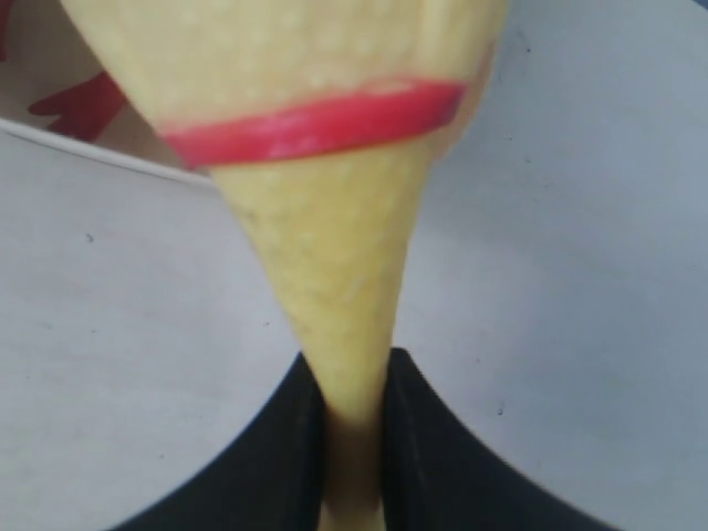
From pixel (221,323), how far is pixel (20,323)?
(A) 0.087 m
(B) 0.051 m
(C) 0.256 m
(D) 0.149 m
(A)
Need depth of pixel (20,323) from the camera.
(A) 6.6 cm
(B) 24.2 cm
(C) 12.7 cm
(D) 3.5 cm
(B)
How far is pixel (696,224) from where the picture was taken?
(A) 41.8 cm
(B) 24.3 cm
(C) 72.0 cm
(A)
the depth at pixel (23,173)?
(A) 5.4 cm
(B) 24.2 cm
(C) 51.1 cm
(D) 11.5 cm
(B)
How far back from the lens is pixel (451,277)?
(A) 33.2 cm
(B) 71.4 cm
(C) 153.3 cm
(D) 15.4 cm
(A)
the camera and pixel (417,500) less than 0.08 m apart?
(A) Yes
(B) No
(A)
